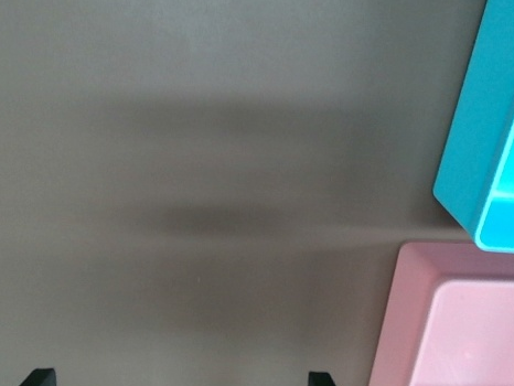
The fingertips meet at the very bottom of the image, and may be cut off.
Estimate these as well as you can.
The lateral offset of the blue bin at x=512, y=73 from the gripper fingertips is 23.9 cm to the right.
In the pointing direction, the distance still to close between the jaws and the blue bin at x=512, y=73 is 17.4 cm.
